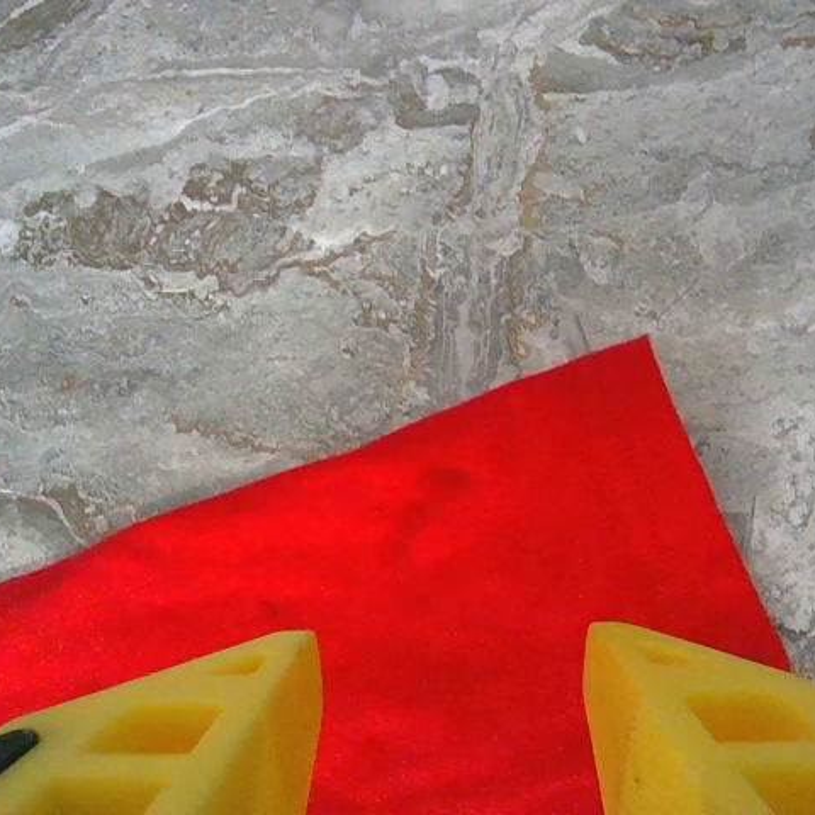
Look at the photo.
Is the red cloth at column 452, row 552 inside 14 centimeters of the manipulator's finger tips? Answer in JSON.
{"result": true}
